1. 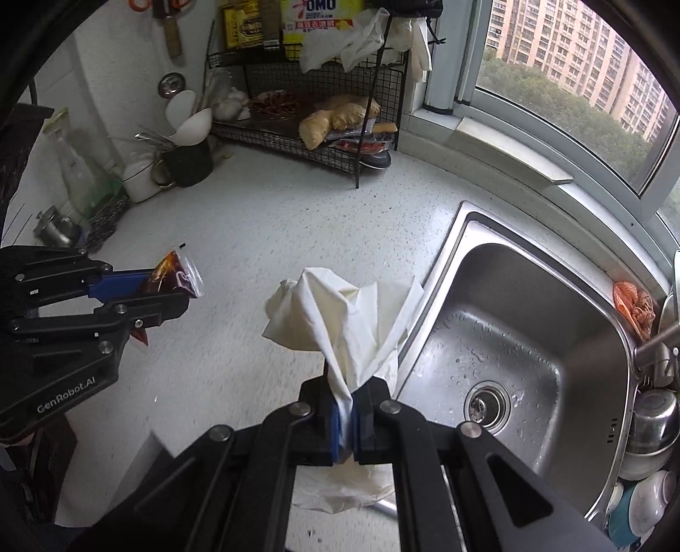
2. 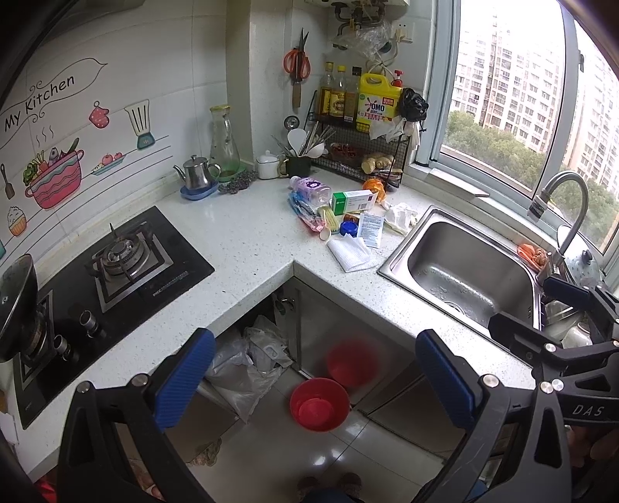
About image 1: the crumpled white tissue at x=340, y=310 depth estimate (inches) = 4.1
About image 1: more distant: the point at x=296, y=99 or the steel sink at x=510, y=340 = steel sink at x=510, y=340
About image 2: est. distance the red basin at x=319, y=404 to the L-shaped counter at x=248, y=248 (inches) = 30.7
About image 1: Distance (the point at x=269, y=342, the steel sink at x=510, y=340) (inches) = 17.6
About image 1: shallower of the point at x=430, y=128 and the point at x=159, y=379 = point at x=159, y=379
